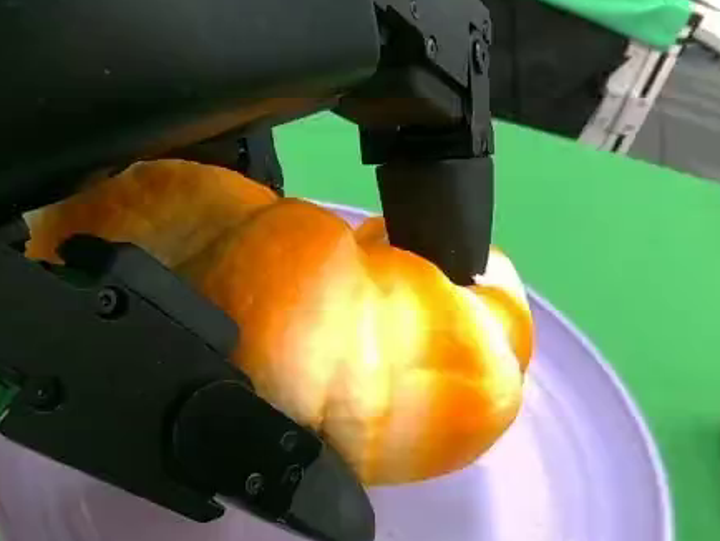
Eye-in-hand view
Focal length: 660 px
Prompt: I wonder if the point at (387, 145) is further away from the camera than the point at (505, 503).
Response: no

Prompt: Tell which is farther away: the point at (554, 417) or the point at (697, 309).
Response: the point at (697, 309)

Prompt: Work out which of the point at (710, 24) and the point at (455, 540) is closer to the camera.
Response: the point at (455, 540)

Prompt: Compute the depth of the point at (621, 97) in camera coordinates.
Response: 36.8in

